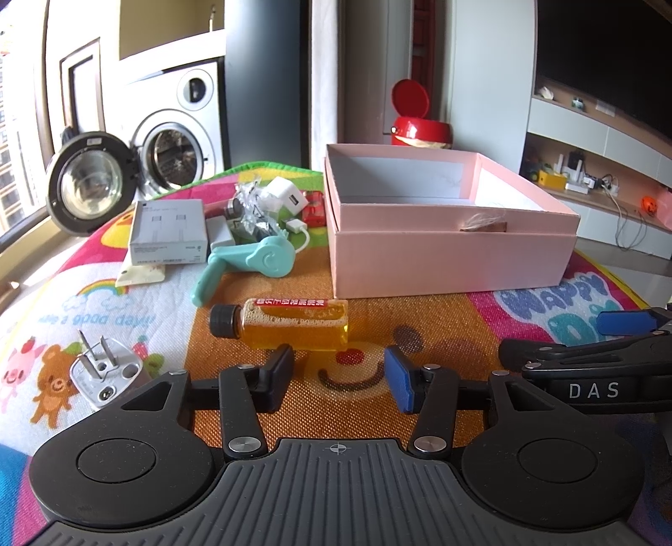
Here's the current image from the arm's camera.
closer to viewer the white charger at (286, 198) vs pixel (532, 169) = the white charger at (286, 198)
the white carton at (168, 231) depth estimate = 24 centimeters
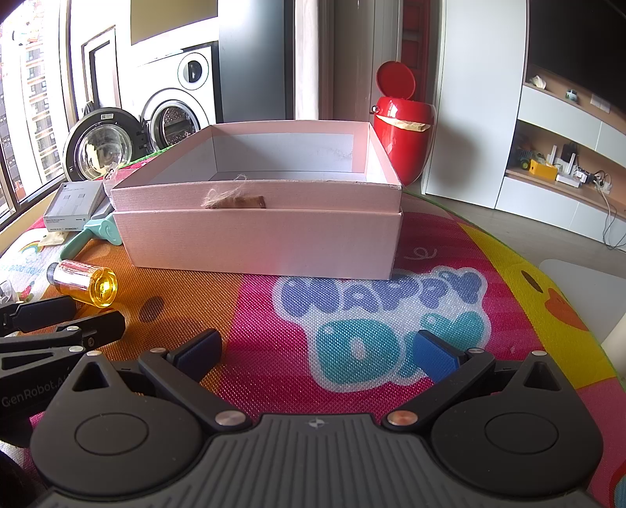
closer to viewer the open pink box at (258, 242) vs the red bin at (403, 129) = the open pink box
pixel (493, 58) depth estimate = 96 centimeters
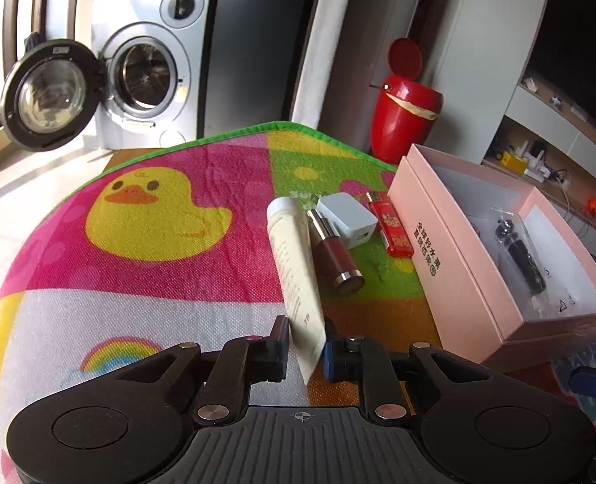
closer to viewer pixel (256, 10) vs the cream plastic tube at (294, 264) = the cream plastic tube at (294, 264)
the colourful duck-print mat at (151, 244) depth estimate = 19 centimeters
